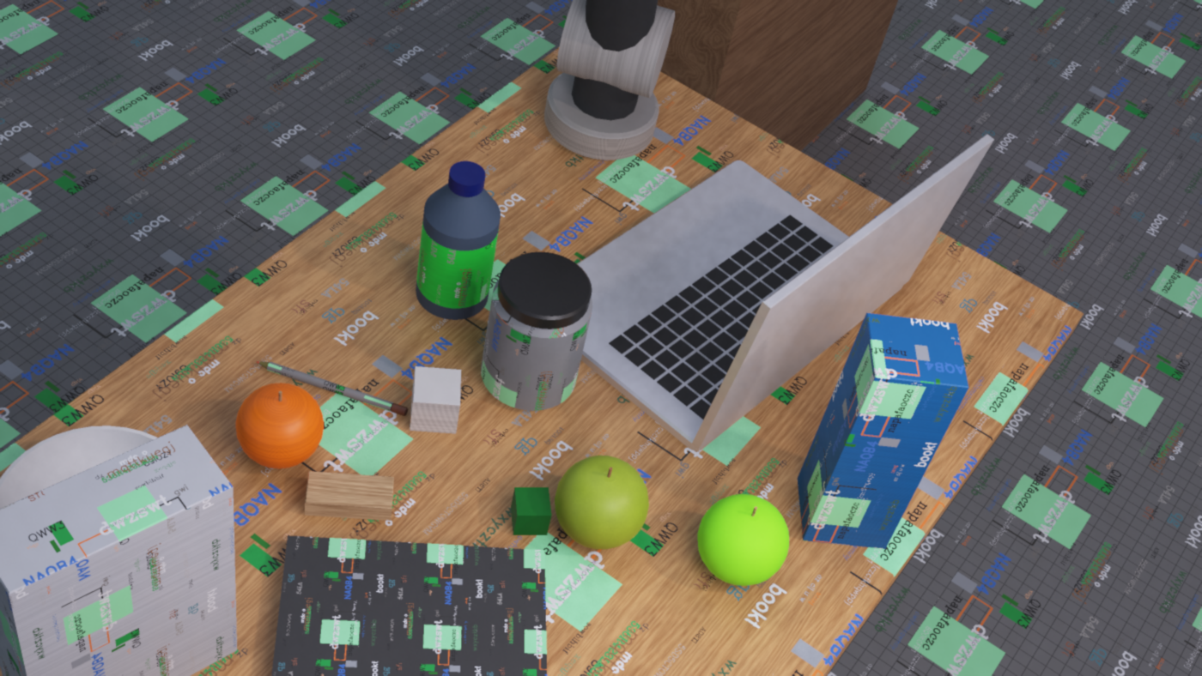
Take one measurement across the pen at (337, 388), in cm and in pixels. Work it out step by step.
Actual size ≈ 13.4 cm
Opposite edges: (256, 361), (407, 412)
Size in pixels = √((407 − 256)² + (412 − 361)²) = 159 px
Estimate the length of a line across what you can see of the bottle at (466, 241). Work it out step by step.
Actual size ≈ 6.3 cm
Opposite edges: (422, 235), (496, 245)
Size in pixels = √((496 − 422)² + (245 − 235)²) = 75 px
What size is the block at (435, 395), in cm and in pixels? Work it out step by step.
Actual size ≈ 5.2 cm
Opposite edges: (433, 432), (438, 368)
Size in pixels = √((438 − 433)² + (432 − 368)²) = 64 px
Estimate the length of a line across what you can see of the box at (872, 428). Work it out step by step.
Actual size ≈ 9.2 cm
Opposite edges: (825, 409), (933, 454)
Size in pixels = √((933 − 825)² + (454 − 409)²) = 117 px
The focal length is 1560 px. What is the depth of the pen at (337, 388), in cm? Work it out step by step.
Distance = focal length × actual size ÷ size in pixels = 1560 × 13.4 ÷ 159 = 131.5 cm
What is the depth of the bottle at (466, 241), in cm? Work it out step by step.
Distance = focal length × actual size ÷ size in pixels = 1560 × 6.3 ÷ 75 = 131.0 cm
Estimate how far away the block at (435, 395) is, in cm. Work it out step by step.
Distance = focal length × actual size ÷ size in pixels = 1560 × 5.2 ÷ 64 = 126.8 cm
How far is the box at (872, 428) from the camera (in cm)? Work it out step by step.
Distance = focal length × actual size ÷ size in pixels = 1560 × 9.2 ÷ 117 = 122.7 cm
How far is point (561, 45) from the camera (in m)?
1.471
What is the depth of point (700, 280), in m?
1.436
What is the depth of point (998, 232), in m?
2.704
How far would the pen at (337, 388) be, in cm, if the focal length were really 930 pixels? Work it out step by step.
Distance = focal length × actual size ÷ size in pixels = 930 × 13.4 ÷ 159 = 78.4 cm
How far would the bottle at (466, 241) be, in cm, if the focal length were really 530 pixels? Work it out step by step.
Distance = focal length × actual size ÷ size in pixels = 530 × 6.3 ÷ 75 = 44.5 cm
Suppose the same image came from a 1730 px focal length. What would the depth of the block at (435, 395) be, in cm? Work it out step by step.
Distance = focal length × actual size ÷ size in pixels = 1730 × 5.2 ÷ 64 = 140.6 cm
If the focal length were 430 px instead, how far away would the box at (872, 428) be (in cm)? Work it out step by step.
Distance = focal length × actual size ÷ size in pixels = 430 × 9.2 ÷ 117 = 33.8 cm
